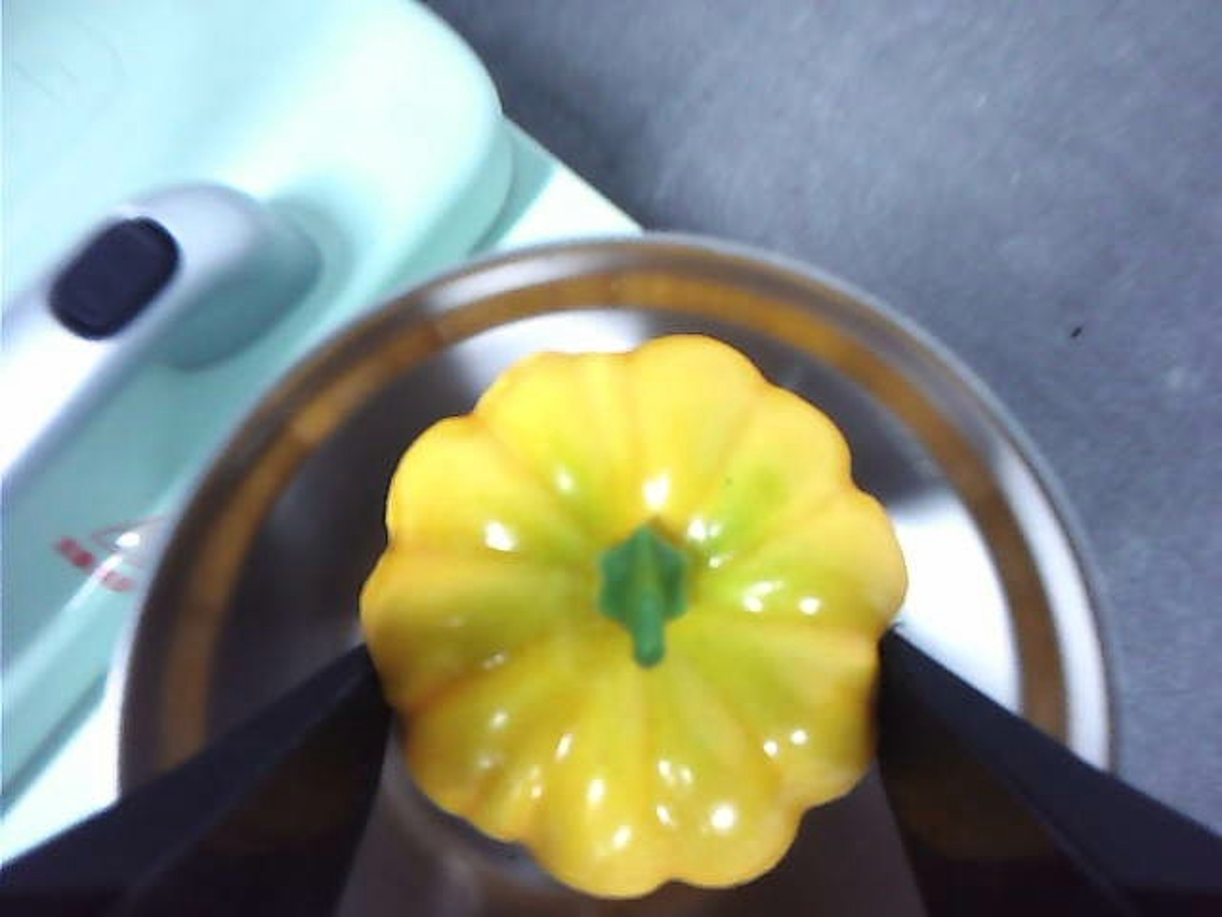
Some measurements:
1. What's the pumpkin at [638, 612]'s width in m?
Approximately 0.066 m.
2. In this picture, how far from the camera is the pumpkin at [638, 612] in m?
Somewhere near 0.098 m.
